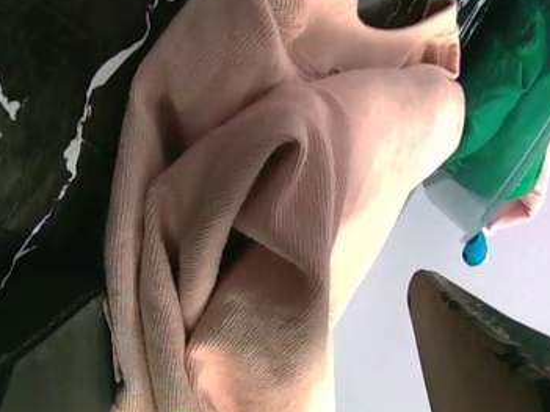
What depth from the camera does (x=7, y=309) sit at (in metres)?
0.11

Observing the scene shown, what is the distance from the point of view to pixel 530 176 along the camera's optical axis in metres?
0.50

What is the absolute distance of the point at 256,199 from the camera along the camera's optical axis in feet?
0.36

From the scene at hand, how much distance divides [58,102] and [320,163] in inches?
1.80

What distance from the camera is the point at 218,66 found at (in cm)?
11.0

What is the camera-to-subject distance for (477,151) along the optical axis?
498mm

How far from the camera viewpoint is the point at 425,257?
2.597 ft

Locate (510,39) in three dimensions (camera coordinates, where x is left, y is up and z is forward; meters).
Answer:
(-0.171, 0.121, 0.444)

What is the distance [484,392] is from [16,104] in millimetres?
87

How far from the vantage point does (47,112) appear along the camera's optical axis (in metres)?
0.10

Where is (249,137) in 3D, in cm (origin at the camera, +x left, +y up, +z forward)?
(0.4, 1.2, 10.8)

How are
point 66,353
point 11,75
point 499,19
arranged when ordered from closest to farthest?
point 11,75, point 66,353, point 499,19

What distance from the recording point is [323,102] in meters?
0.12

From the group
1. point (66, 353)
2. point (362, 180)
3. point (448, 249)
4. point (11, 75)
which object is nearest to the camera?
point (11, 75)

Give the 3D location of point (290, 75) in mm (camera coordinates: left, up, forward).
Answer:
(-3, 27, 125)

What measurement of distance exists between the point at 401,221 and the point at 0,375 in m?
0.74

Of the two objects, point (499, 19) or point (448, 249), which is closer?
point (499, 19)

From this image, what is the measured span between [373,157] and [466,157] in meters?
0.39

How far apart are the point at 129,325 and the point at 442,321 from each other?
2.56 inches

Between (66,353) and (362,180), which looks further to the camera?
(362,180)

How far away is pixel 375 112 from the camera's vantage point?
0.475 feet

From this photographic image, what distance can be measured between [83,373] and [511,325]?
0.08 m

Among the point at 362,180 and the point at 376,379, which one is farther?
the point at 376,379
